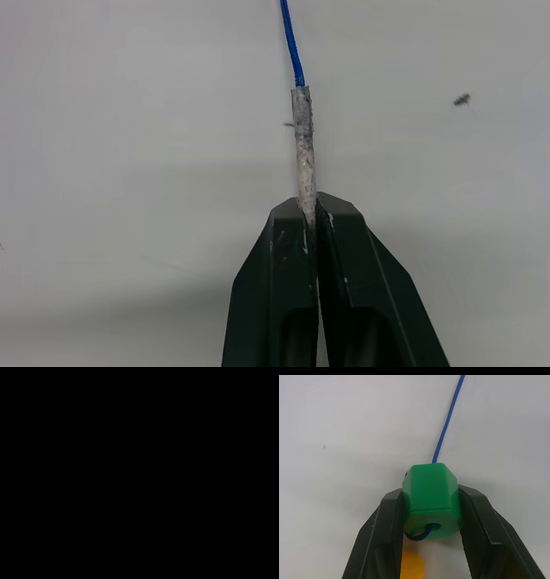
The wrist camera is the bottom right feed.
What is the true length of the green block at column 432, row 500, not its size in pixels? -> About 4.1 cm, I think.
To pick up the green block at column 432, row 500, how wide is it across? -> The green block at column 432, row 500: about 2.7 cm.
How far does the camera sit from the green block at column 432, row 500? -> Roughly 7.6 cm from the viewpoint.
